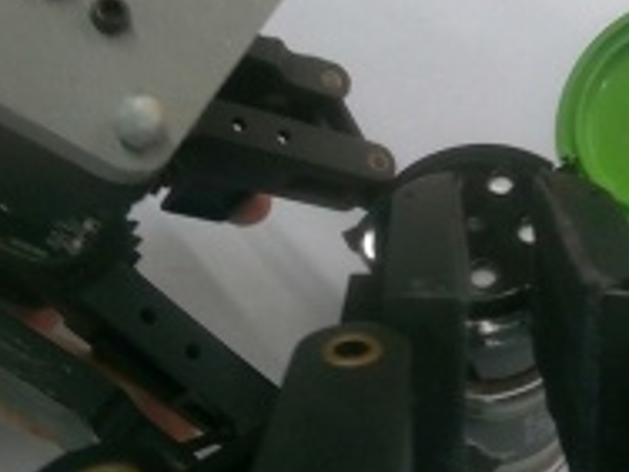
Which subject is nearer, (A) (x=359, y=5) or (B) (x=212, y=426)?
(B) (x=212, y=426)

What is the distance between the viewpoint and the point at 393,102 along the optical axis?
0.908 ft

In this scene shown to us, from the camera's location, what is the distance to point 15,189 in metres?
0.10

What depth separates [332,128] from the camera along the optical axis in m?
0.17

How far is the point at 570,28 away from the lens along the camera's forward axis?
0.28 meters

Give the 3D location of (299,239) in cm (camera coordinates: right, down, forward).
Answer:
(-0.4, 0.1, 25.3)

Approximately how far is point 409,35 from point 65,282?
22.2 centimetres

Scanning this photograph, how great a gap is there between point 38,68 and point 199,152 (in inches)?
3.09

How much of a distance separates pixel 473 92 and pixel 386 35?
50 mm

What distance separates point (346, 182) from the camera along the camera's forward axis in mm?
159

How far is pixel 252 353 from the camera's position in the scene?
0.23 metres

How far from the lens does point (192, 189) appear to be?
0.17 meters

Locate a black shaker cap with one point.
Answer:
(493, 232)

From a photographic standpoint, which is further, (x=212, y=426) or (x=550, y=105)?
(x=550, y=105)

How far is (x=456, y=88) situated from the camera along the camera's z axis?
0.894 feet

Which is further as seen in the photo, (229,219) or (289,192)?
(229,219)

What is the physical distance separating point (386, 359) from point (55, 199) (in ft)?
0.15

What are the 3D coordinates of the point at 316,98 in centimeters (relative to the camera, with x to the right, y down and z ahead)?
(0.1, -3.1, 16.7)
